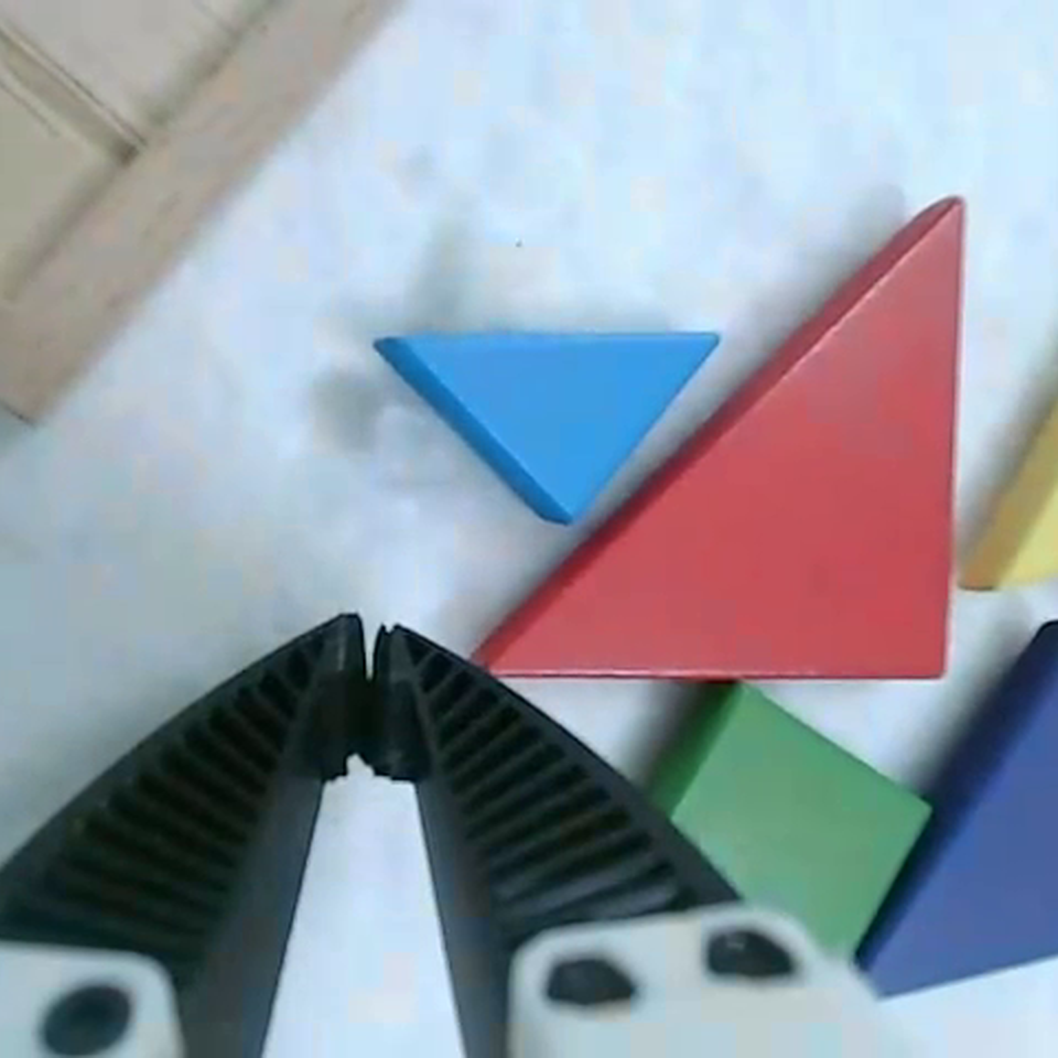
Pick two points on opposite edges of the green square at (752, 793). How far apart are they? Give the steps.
Physical size: about 3.7 cm
Endpoints: (672, 740), (890, 886)
Size in pixels = sqrt((890 - 672)^2 + (886 - 740)^2) = 262 px
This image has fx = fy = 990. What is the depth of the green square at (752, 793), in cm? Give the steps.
Distance from the camera = focal length * physical size / size in pixels = 990 * 3.7 / 262 = 14.0 cm
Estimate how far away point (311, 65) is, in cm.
12.9
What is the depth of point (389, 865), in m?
0.134
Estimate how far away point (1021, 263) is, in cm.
15.2
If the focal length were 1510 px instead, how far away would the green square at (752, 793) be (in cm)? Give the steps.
Distance from the camera = focal length * physical size / size in pixels = 1510 * 3.7 / 262 = 21.3 cm
